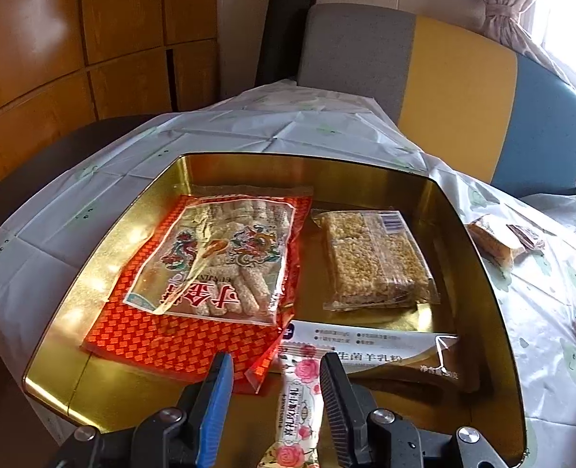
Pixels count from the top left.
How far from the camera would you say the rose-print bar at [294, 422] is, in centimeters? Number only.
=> 12.7
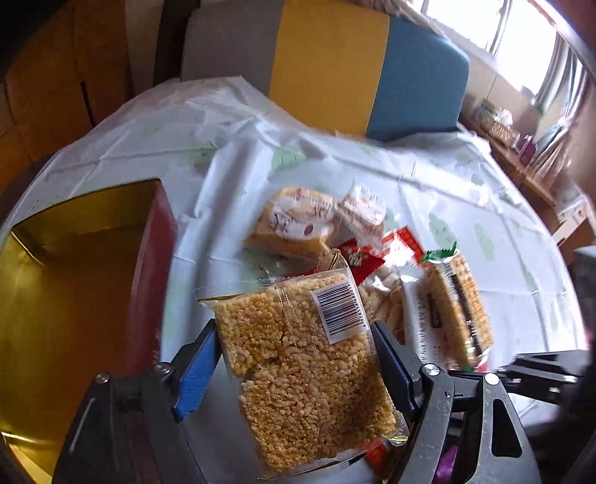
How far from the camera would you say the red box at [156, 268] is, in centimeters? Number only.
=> 13.5
